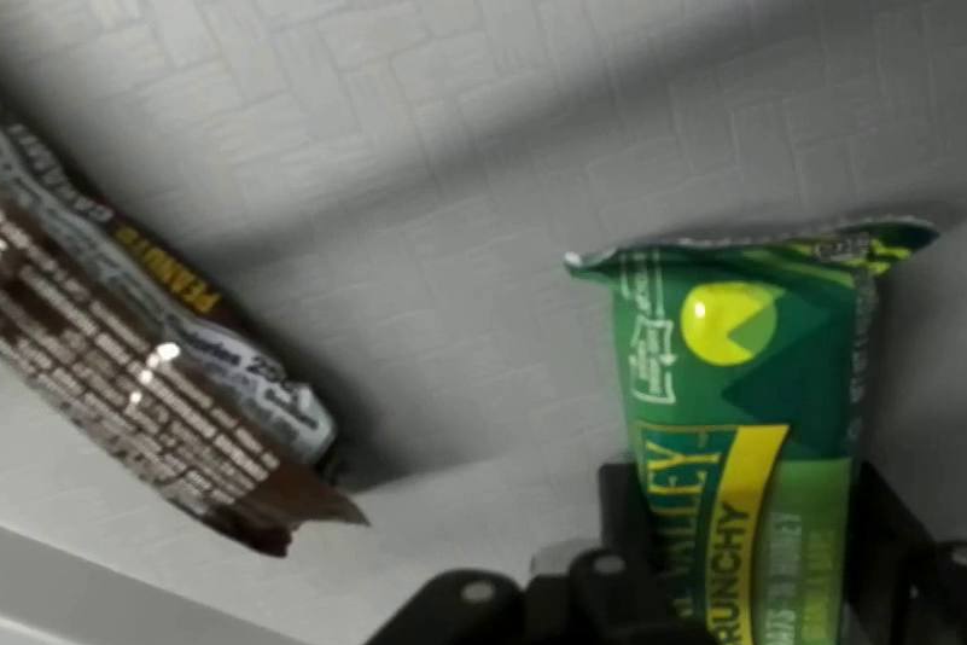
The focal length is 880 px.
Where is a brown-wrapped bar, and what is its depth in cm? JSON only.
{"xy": [75, 319], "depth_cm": 13.2}
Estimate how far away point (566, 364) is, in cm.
16.5
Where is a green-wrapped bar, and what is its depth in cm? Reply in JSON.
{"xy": [745, 411], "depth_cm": 14.2}
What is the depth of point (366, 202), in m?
0.151
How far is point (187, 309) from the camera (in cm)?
15.0
